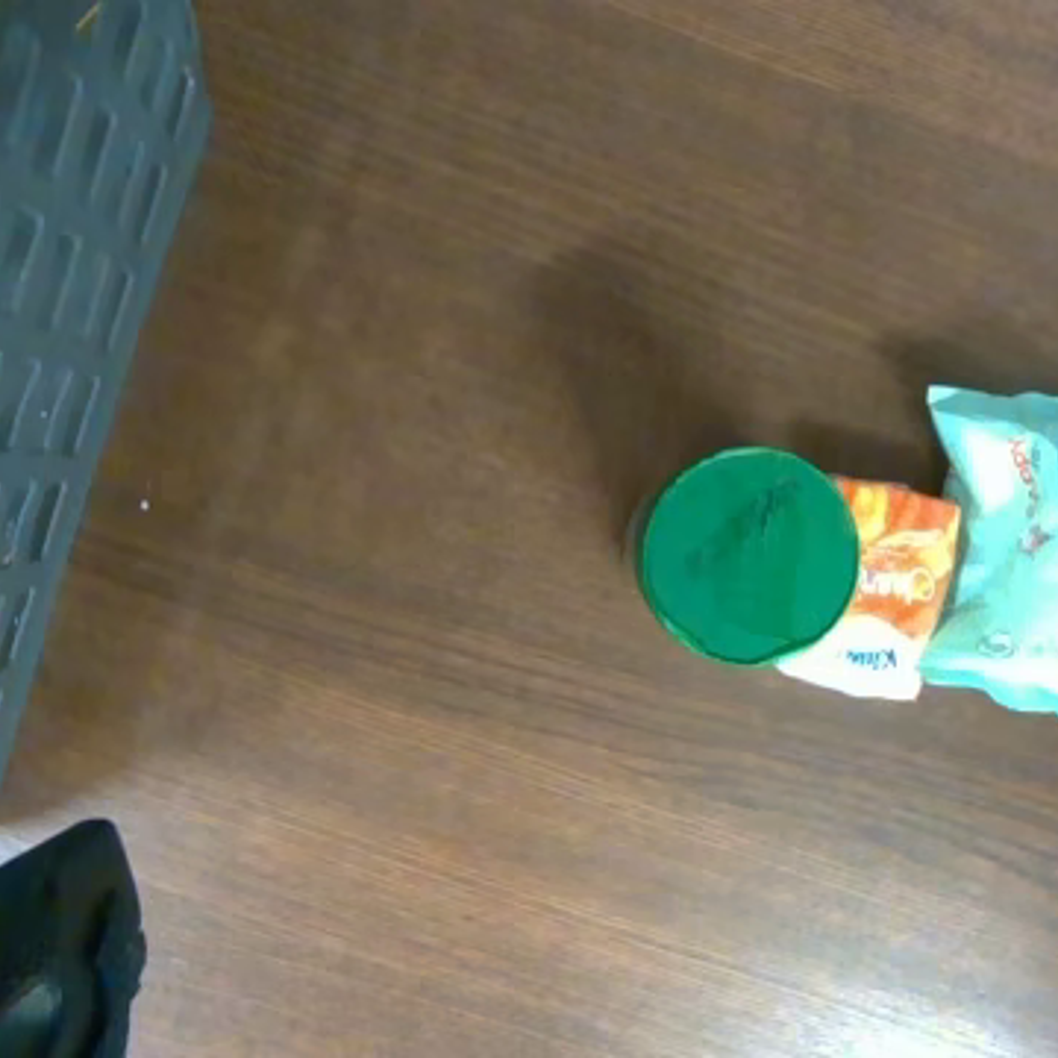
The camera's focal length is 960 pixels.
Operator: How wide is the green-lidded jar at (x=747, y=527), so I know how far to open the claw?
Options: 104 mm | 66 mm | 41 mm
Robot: 66 mm
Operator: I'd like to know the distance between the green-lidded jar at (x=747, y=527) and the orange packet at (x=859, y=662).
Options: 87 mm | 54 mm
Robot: 87 mm
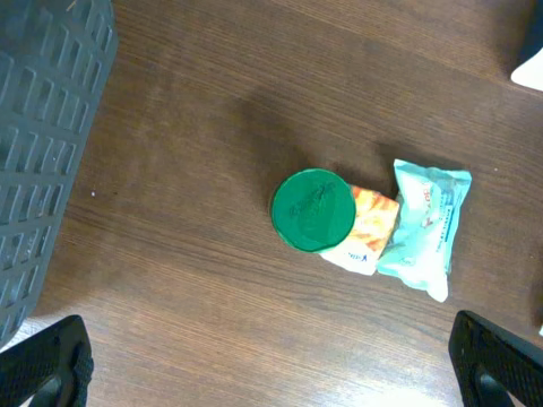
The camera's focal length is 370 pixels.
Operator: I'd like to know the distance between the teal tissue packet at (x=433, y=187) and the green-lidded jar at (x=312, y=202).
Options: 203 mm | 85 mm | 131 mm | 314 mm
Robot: 131 mm
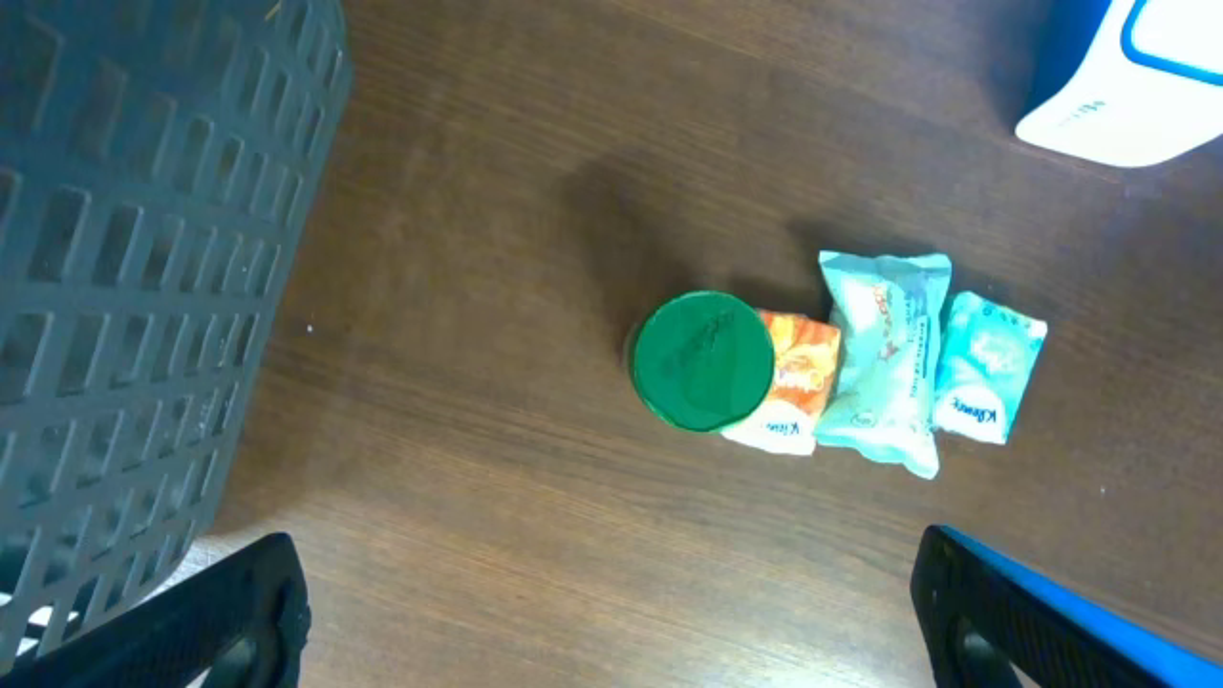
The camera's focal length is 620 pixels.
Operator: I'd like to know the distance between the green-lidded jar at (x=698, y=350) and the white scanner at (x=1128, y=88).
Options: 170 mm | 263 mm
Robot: 263 mm
